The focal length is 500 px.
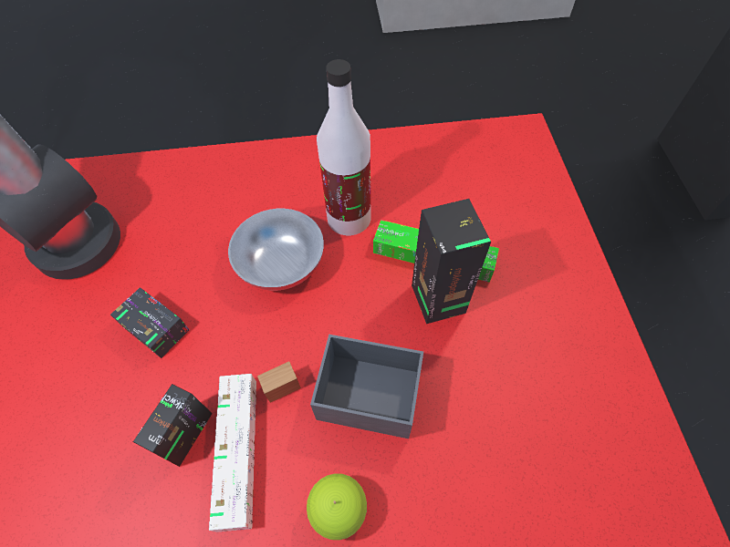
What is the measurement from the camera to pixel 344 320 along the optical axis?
0.76m

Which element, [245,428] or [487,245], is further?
[245,428]

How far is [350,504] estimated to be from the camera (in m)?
0.57

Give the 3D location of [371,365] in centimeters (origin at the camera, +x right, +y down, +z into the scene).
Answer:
(1.0, 13.3, 72.1)

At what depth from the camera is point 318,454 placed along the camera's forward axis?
0.66 meters

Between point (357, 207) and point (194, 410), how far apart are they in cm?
37.8

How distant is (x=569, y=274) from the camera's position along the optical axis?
797mm

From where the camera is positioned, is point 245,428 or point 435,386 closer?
point 245,428

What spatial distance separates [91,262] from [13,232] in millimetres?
115

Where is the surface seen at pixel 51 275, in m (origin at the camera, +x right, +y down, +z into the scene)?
(-0.503, 0.004, 0.797)

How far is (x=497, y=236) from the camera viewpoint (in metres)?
0.84

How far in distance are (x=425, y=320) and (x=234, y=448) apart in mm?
324

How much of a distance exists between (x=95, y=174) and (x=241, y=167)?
272 millimetres

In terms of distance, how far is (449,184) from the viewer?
35.35 inches

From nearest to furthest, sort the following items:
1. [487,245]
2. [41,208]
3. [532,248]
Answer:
[487,245], [41,208], [532,248]

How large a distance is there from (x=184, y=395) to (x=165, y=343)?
0.14 meters

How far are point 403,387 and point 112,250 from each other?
1.730 feet

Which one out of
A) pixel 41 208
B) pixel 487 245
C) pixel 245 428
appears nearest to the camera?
pixel 487 245

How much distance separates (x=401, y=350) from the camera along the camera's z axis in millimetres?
658

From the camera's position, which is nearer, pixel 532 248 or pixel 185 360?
pixel 185 360

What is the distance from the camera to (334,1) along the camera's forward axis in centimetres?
233.9

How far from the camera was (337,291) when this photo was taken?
788 mm

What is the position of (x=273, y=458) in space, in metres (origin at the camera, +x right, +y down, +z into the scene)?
(-0.122, 0.246, 0.660)
